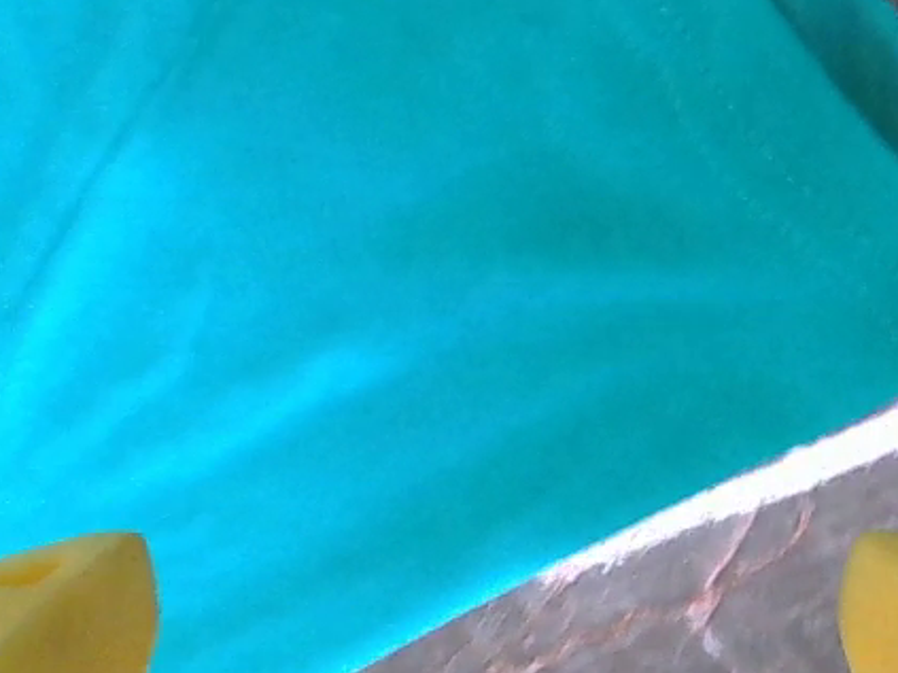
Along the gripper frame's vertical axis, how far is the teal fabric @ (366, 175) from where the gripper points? 2.4 centimetres up
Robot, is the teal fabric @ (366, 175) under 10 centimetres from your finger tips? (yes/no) yes
